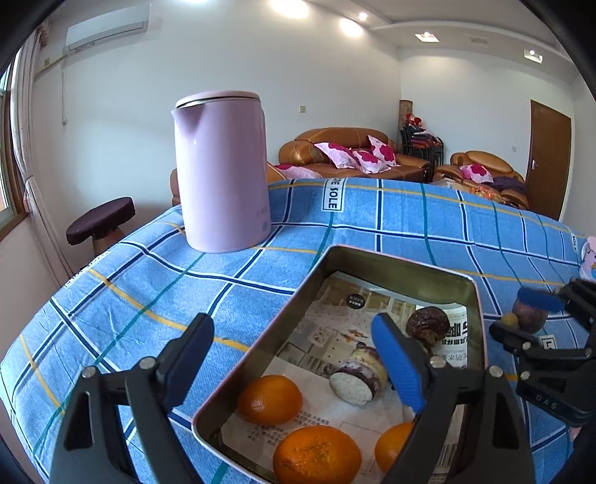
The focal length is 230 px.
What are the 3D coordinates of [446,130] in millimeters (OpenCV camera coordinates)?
(2731, -2183, 2875)

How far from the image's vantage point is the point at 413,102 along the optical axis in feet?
10.24

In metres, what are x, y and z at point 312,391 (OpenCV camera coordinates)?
(0.015, 0.097, 0.141)

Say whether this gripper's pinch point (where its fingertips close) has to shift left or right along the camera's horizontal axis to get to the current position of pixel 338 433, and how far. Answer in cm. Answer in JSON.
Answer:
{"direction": "right", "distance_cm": 2.5}

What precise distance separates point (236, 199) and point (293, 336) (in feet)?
0.61

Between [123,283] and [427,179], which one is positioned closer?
[123,283]

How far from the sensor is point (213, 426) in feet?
0.34

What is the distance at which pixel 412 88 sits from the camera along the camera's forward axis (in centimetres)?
298.9

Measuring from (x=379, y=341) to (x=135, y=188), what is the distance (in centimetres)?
212.8

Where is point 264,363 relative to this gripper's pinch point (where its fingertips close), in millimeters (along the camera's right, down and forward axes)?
(-19, 43, 19)

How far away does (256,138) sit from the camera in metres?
0.27

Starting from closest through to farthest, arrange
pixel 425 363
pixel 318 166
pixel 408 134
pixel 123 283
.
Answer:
1. pixel 425 363
2. pixel 123 283
3. pixel 318 166
4. pixel 408 134

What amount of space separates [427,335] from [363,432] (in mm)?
87

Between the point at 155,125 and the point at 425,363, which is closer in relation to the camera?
the point at 425,363

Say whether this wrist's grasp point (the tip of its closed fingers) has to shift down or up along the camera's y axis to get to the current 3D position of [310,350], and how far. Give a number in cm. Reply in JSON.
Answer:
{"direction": "down", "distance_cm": 4.2}

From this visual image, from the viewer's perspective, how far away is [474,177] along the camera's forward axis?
2235mm

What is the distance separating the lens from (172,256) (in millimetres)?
294

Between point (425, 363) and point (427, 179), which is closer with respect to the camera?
point (425, 363)

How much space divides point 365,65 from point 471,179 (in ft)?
7.65

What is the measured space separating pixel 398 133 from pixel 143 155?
407.5cm

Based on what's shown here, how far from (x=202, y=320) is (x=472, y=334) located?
0.20 metres

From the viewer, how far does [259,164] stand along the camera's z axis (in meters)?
0.29

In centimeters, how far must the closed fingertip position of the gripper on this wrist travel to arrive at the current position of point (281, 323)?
2.9

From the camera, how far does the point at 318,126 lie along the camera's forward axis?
98.91 inches

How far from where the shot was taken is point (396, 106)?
127.95 inches

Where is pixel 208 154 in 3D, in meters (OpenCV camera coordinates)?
(-0.100, -0.121, 0.243)

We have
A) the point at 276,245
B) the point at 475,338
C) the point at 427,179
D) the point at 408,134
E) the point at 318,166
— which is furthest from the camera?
the point at 408,134
